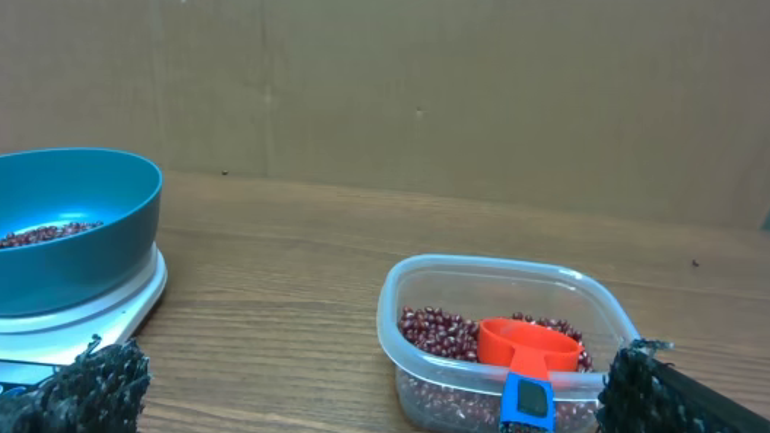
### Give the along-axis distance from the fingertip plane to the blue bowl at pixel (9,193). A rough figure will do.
0.28 m

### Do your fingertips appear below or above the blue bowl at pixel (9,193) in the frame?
Below

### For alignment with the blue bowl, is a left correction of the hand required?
Yes

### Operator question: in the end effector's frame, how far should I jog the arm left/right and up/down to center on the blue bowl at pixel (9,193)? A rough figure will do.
Left 0.31 m, down 0.09 m

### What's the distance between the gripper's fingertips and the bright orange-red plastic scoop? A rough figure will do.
0.20 m

